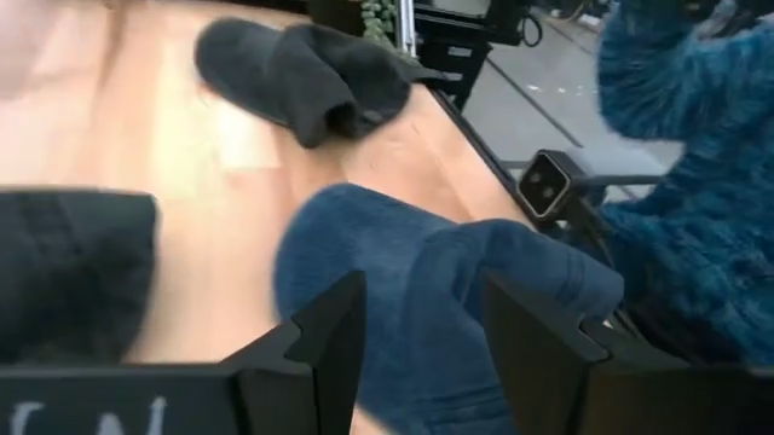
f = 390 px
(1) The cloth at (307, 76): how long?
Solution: I'd say 21.0 centimetres.
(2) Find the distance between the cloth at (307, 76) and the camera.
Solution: Around 34.9 centimetres.
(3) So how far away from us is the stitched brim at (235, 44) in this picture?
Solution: The depth is 37.8 centimetres.
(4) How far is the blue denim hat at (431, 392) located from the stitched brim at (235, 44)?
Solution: The distance is about 36.3 centimetres.
